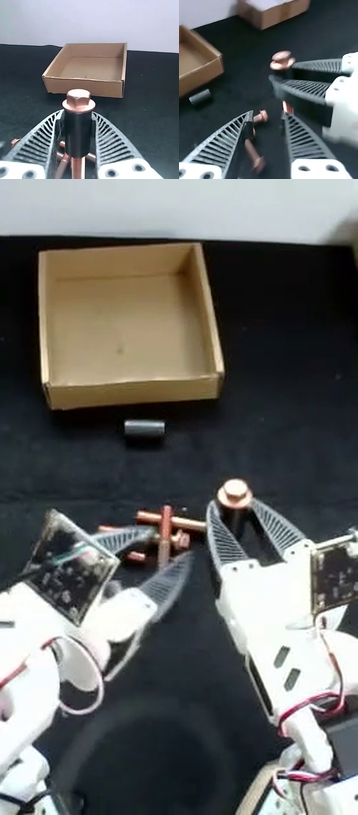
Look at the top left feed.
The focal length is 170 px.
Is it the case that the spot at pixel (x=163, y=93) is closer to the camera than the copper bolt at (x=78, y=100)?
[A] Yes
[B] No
B
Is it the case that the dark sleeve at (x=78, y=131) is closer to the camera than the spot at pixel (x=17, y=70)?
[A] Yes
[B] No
A
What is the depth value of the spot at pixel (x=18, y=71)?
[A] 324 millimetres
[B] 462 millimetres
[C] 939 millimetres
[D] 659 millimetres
B
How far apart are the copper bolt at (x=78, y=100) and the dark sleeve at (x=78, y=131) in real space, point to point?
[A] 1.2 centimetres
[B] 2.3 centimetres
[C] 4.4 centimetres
B
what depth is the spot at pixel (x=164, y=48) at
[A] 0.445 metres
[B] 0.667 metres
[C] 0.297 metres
A
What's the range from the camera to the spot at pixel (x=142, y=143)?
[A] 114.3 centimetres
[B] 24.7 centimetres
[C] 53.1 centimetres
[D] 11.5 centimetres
B
